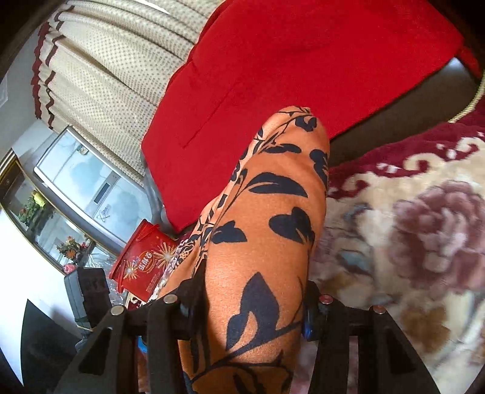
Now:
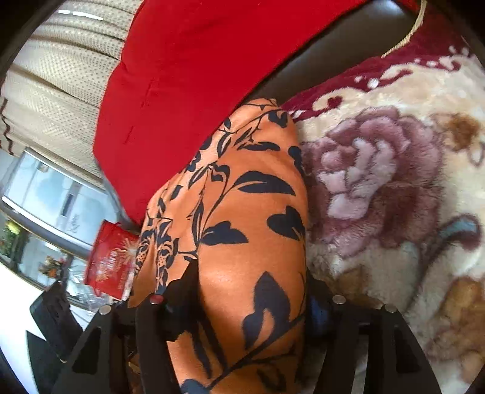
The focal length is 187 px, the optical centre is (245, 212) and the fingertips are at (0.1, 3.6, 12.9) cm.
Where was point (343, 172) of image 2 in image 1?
[434, 235]
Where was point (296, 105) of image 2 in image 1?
[387, 158]
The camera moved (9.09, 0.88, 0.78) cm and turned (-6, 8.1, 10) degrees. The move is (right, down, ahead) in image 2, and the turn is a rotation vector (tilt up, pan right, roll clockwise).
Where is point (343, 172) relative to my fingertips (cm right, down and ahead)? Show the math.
Same point in image 1: (434, 235)
Lens distortion: too large to triangulate
Depth ≈ 12.4 cm
Right of the camera ≈ 7.3 cm
Down from the camera ≈ -2.9 cm
From the fingertips = (right, down, depth) − fingertips = (7.3, -2.9, 12.4) − (0.1, 3.6, 12.9) = (7.2, -6.5, -0.5) cm
Between the fingers? no
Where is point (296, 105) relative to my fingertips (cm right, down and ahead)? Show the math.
Same point in image 1: (387, 158)
Lens distortion: too large to triangulate
Depth ≈ 21.3 cm
Right of the camera ≈ 6.7 cm
Down from the camera ≈ -14.2 cm
From the fingertips = (right, down, depth) − fingertips = (6.7, -14.2, 21.3) − (0.1, 3.6, 12.9) = (6.6, -17.8, 8.4) cm
Between the fingers? no
